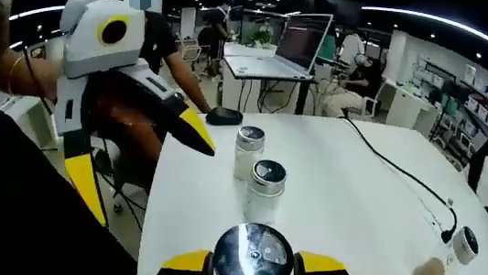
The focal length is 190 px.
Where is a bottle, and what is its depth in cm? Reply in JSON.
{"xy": [250, 139], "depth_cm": 29.2}
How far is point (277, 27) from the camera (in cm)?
399.2
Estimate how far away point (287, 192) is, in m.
0.33
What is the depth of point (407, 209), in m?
0.32
